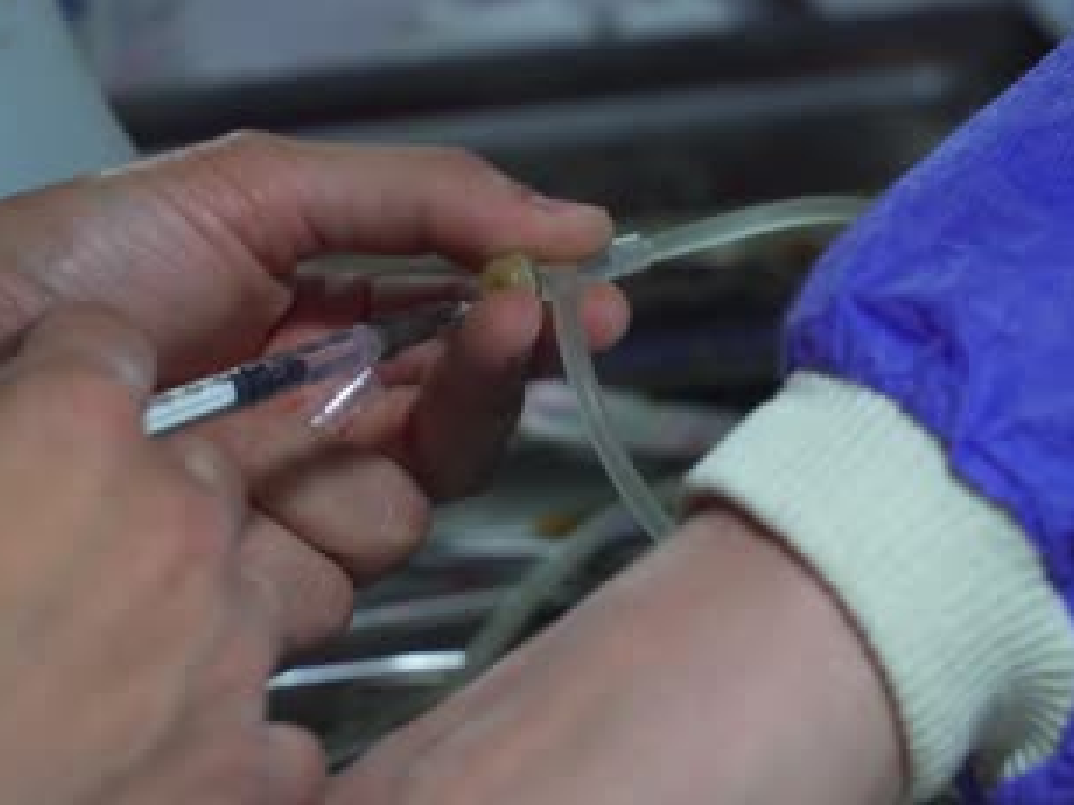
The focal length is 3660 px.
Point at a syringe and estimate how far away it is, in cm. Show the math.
Position in the image: (299, 369)
Opposite edges: (145, 421), (467, 309)
Apparent size = √((467 - 145)² + (421 - 309)²) = 341 px
Physical size ≈ 6.5 cm
Distance = focal length · physical size / apparent size = 3660 · 6.5 / 341 = 69.8 cm
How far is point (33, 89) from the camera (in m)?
0.762
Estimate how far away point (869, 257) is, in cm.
63.0
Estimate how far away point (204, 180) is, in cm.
75.9
